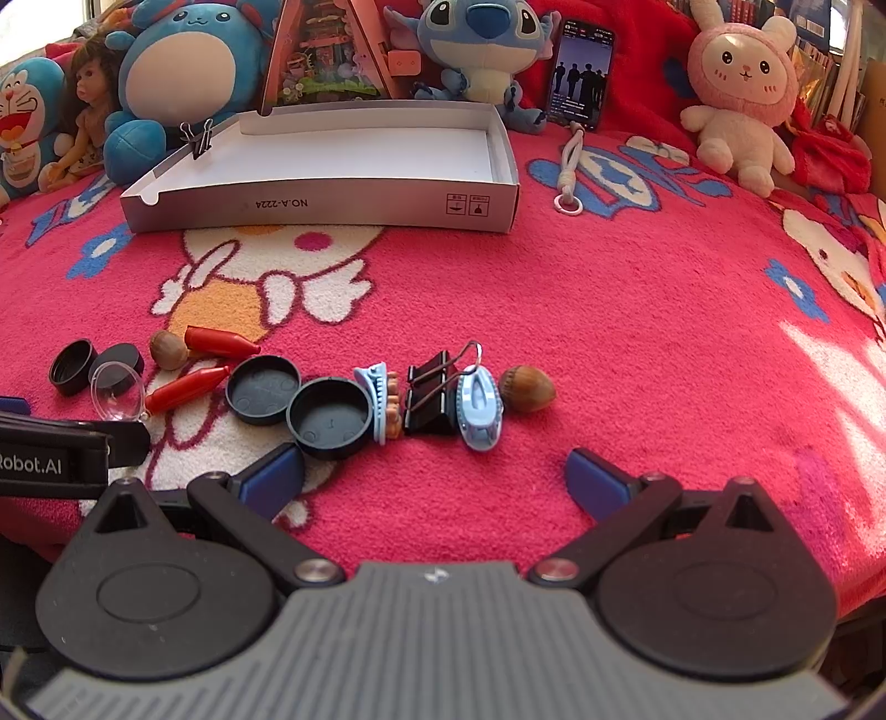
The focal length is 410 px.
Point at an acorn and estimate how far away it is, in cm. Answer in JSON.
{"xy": [528, 388], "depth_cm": 16.0}
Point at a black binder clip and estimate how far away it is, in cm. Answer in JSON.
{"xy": [432, 399], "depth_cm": 15.9}
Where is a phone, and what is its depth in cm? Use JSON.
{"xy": [579, 72], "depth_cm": 44.0}
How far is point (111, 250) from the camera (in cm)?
24.9
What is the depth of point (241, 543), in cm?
6.2
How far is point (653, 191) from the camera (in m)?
0.333
